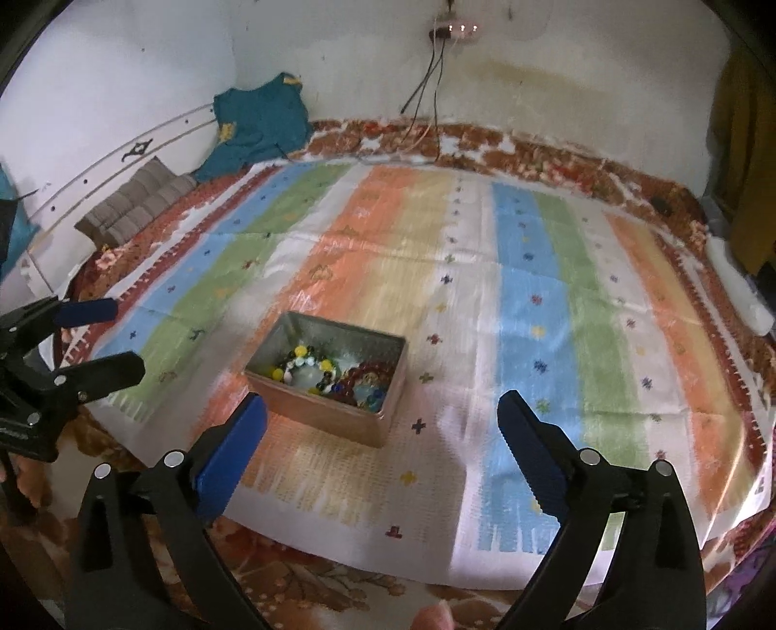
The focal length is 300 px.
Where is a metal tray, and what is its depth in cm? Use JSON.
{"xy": [348, 344], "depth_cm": 32.3}
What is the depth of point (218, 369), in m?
0.327
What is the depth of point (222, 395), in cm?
30.0
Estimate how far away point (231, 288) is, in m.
0.435
